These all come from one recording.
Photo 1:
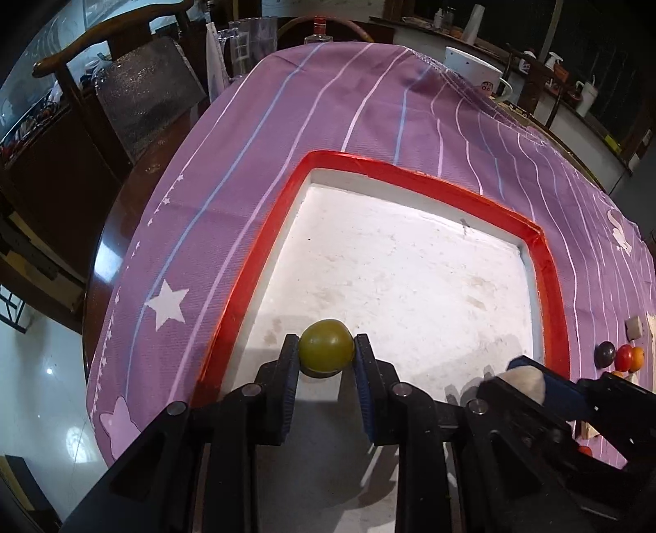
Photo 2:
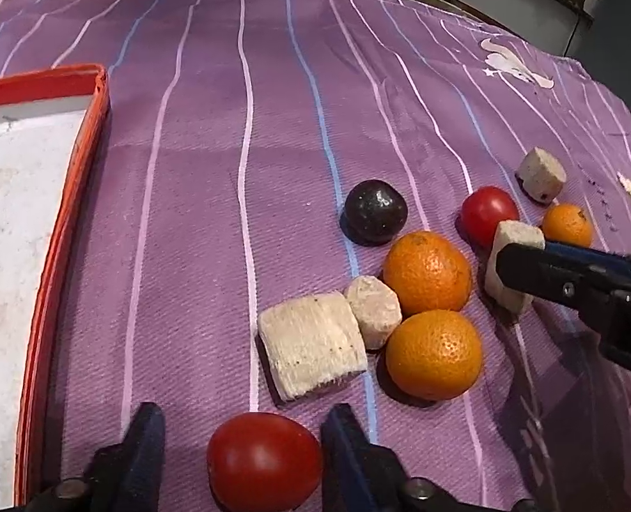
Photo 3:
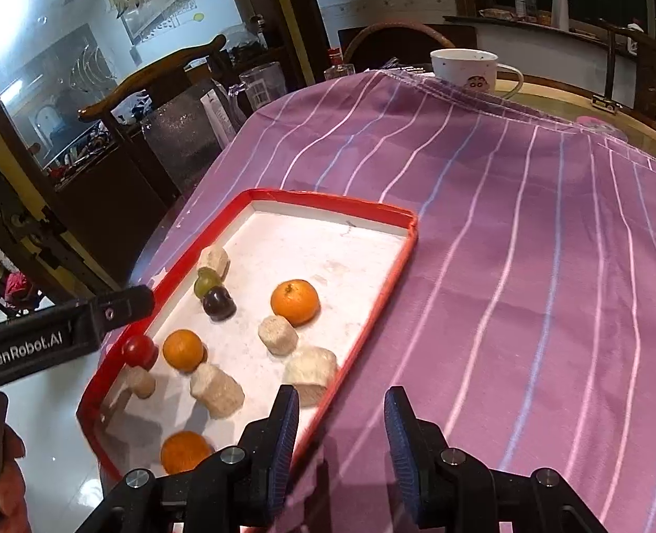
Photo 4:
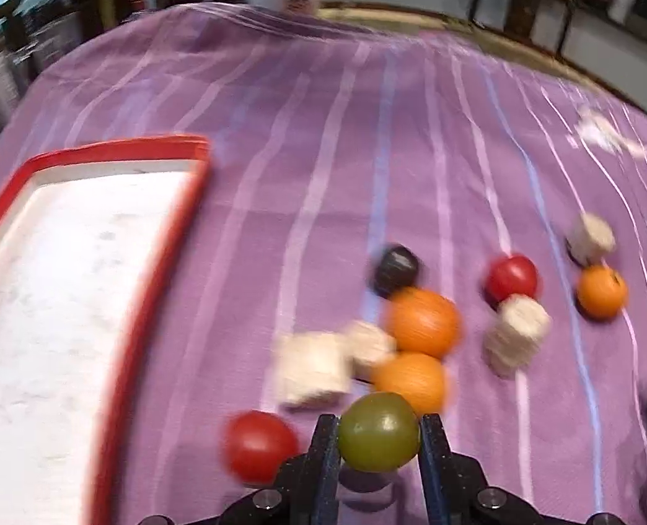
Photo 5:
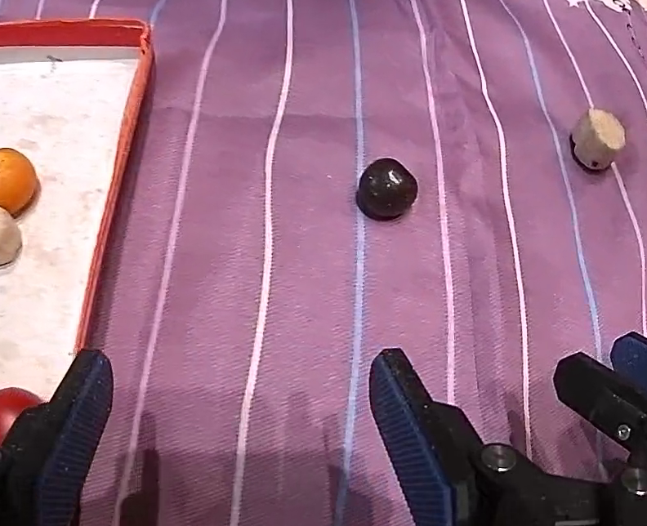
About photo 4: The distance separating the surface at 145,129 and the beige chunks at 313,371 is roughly 27 cm.
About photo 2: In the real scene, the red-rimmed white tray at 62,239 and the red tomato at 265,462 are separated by 10 cm, point to point.
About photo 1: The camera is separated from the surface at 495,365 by 13 cm.
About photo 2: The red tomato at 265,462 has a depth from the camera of 9 cm.
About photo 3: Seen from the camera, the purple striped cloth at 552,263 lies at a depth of 22 cm.
